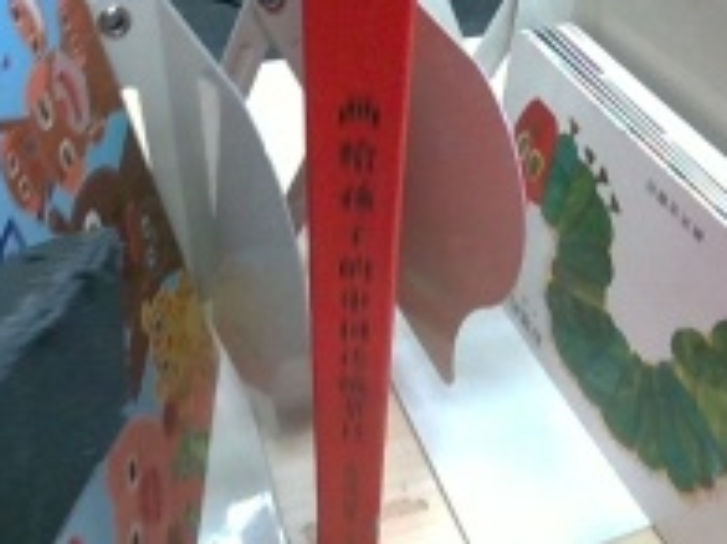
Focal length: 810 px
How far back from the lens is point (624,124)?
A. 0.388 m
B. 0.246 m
B.
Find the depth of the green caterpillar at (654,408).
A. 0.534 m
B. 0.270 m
B.
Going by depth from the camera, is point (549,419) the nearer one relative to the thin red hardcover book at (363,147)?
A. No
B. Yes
A.
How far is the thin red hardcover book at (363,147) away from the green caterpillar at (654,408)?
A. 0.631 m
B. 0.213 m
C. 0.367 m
B.
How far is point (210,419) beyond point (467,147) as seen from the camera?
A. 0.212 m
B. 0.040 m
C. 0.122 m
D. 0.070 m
D.
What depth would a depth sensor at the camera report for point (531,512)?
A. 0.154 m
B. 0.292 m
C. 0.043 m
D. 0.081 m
B.
